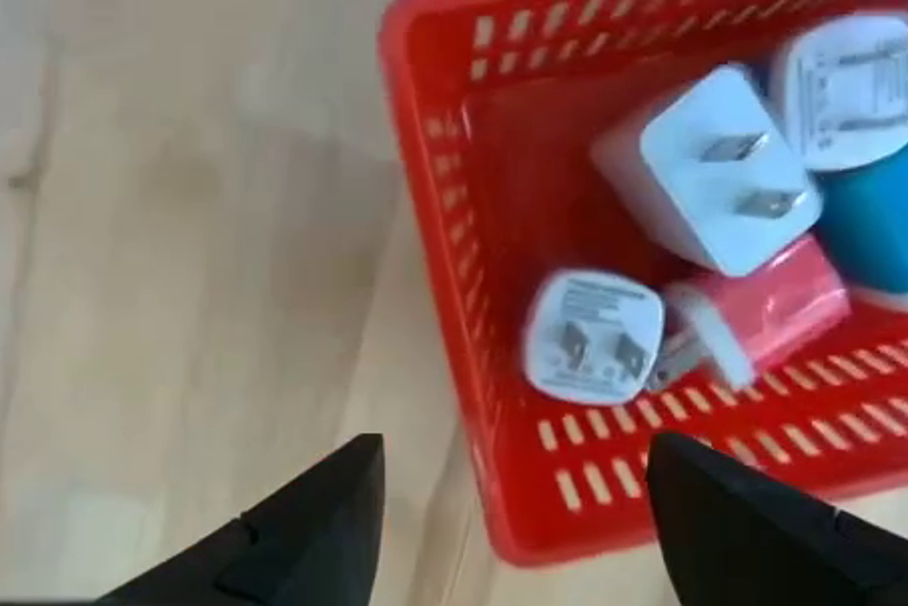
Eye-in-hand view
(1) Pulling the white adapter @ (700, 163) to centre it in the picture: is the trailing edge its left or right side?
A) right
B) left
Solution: A
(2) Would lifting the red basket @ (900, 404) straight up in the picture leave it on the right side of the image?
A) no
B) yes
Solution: B
